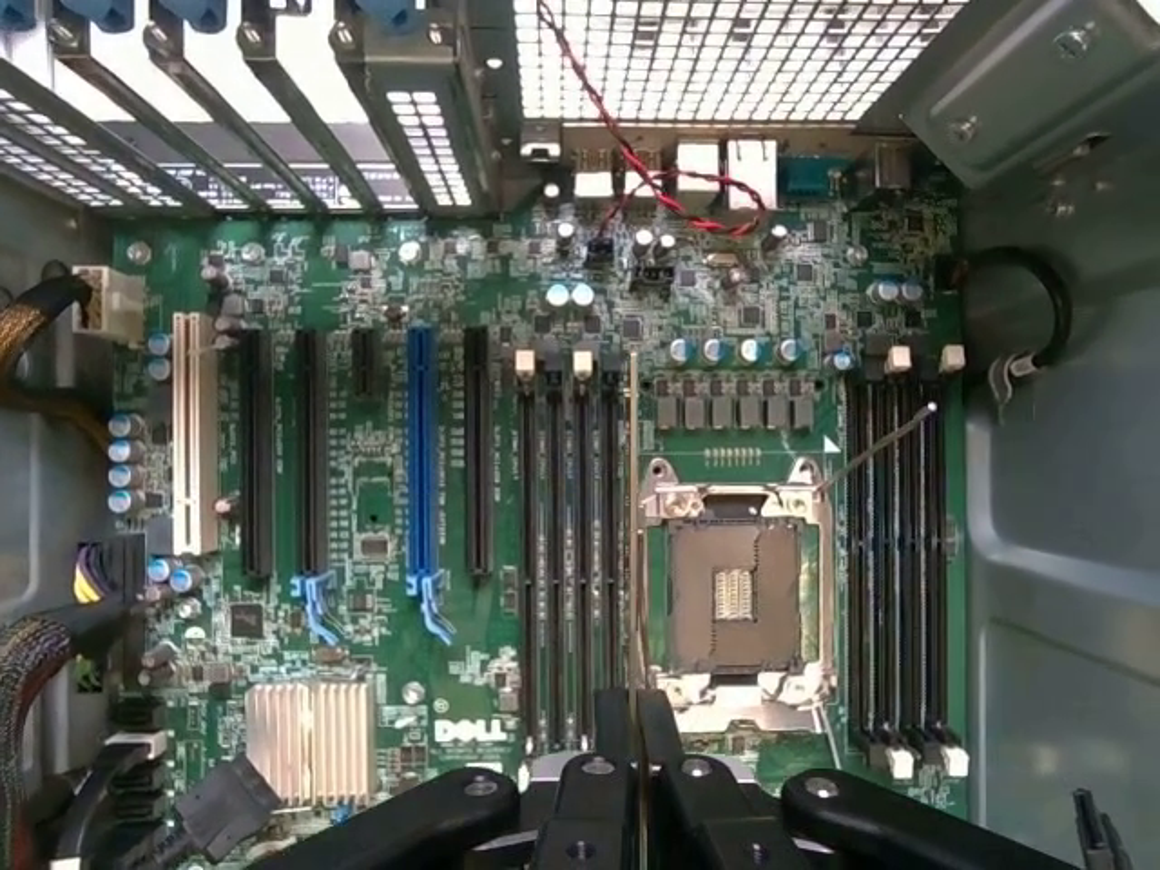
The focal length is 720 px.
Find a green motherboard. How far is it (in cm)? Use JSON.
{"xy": [444, 454], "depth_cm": 27.0}
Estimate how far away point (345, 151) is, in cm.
21.3
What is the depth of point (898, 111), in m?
0.229
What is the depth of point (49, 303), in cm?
20.5
